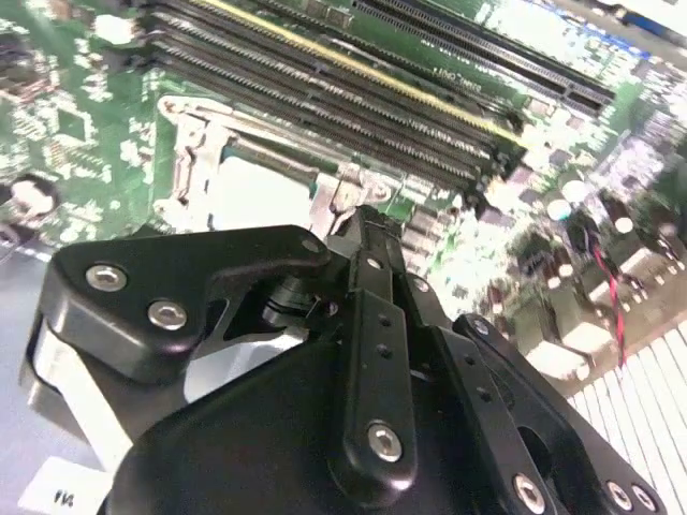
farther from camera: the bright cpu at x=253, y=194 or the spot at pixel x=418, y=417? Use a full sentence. Checking the bright cpu at x=253, y=194 against the spot at pixel x=418, y=417, the farther from the camera turns out to be the bright cpu at x=253, y=194.
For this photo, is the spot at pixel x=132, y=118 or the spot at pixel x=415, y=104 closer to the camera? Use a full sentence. Of the spot at pixel x=132, y=118 and the spot at pixel x=415, y=104, the camera is closer to the spot at pixel x=415, y=104.
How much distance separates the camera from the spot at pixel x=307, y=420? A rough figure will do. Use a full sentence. The depth of the spot at pixel x=307, y=420 is 68 millimeters.
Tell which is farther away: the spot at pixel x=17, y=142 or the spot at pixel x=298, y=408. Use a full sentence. Of the spot at pixel x=17, y=142 and the spot at pixel x=298, y=408, the more distant from the viewpoint is the spot at pixel x=17, y=142.
